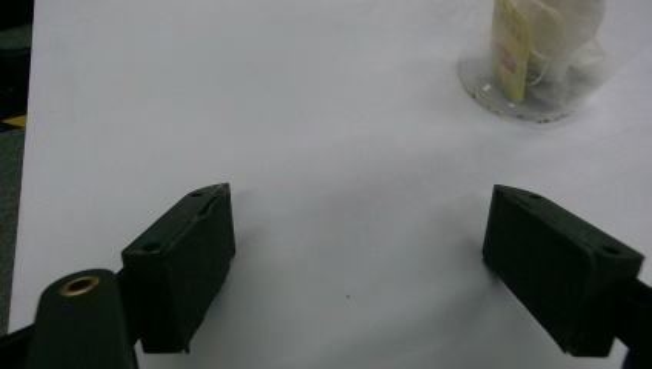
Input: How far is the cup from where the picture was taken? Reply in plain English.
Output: Estimated at 10.7 cm.
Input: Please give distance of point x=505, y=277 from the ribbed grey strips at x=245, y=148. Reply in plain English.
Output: I can't spot any ribbed grey strips.
